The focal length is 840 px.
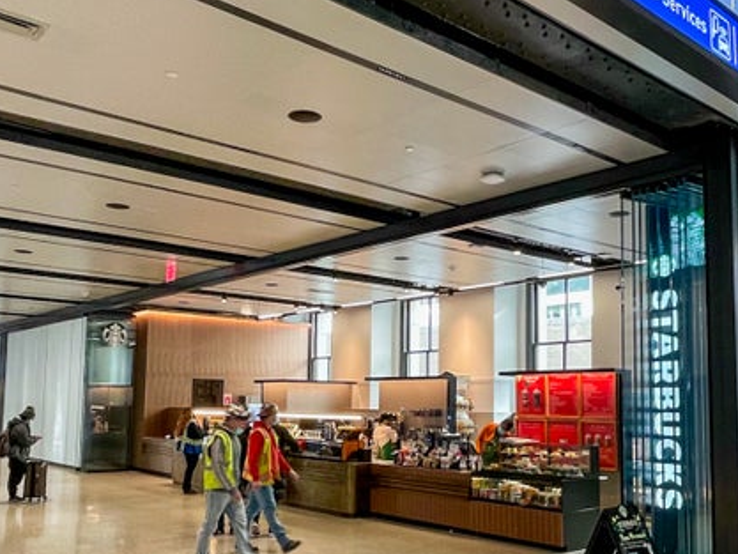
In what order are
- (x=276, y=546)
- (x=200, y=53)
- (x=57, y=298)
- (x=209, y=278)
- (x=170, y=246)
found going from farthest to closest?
(x=57, y=298)
(x=209, y=278)
(x=170, y=246)
(x=276, y=546)
(x=200, y=53)

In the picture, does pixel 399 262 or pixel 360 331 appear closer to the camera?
pixel 399 262

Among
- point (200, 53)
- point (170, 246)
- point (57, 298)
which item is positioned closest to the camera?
point (200, 53)

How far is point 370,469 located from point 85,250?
4.64m

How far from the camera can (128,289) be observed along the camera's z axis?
50.0 feet

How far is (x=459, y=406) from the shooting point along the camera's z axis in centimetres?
1227

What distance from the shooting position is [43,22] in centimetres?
450

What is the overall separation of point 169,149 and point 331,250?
3.67 meters

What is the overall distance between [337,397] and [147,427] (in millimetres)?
3968

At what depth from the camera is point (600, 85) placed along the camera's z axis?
524 cm

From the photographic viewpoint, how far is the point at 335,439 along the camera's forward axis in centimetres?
1128

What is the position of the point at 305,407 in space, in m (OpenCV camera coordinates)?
(-1.14, 2.37, 15.37)

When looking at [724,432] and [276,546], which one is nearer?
[724,432]

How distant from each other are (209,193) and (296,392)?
788 cm

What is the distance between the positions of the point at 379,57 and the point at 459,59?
46 cm

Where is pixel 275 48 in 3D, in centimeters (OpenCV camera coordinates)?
(-52, -128, 475)

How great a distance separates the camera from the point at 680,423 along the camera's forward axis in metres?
6.21

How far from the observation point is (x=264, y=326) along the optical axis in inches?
746

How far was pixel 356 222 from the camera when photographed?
9061 mm

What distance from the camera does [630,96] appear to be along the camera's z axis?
5443mm

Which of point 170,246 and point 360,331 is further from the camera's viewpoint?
point 360,331

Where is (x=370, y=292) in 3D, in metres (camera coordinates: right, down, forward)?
(0.04, 0.28, 14.72)

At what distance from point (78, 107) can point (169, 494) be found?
8.29 meters
